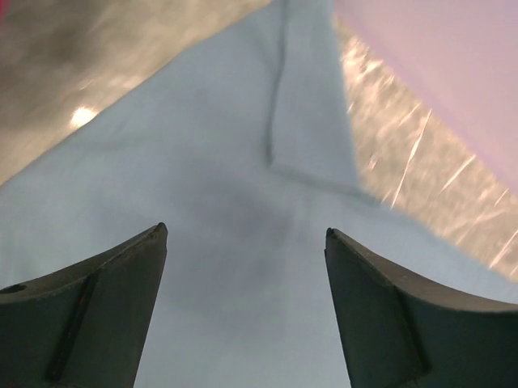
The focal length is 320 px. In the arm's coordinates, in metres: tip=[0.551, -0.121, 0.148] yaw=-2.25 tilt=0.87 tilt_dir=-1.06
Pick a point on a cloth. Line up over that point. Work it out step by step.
Cloth: at (201, 266)
Spot straight below the gripper: (189, 203)
Offset right in the picture ~ 0.010 m
Offset up in the picture ~ -0.057 m
Picture right, in the arm's axes = (cos(yaw), sin(yaw)) = (cos(-2.25), sin(-2.25)) = (-0.628, -0.778)
Picture up, in the arm's axes = (-sin(yaw), cos(yaw)) = (0.778, -0.628)
Move = offset right * picture right + offset up * picture up = 0.010 * (-0.628, -0.778) + (-0.057) * (0.778, -0.628) = (-0.051, 0.028) m
New position = tip + move = (0.551, -0.121) + (-0.051, 0.028) = (0.500, -0.093) m
Length of the move = sqrt((-0.051)**2 + 0.028**2) = 0.058 m
Lined up already (within 0.02 m)? 0.058 >= 0.02, so no
